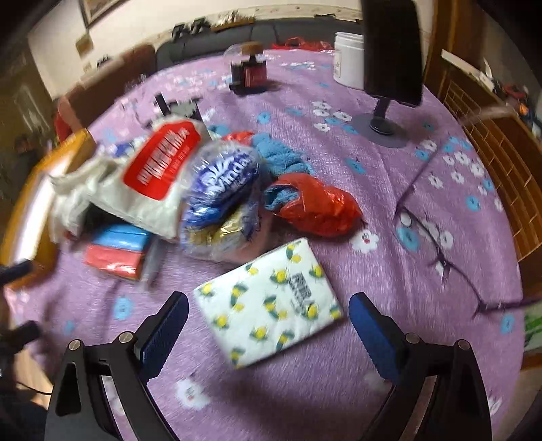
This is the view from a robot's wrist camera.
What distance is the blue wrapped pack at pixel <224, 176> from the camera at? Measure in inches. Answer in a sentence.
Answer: That's 4.7 inches.
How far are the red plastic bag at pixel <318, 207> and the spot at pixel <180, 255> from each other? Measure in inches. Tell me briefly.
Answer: Around 4.6 inches.
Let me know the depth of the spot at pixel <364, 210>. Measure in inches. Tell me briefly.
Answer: Around 6.3 inches.
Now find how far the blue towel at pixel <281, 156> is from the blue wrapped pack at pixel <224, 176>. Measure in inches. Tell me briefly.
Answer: About 2.2 inches apart.
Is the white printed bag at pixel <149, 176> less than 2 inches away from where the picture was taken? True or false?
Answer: false
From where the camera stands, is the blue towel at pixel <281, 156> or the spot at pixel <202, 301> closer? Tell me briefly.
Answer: The spot at pixel <202, 301>, I think.
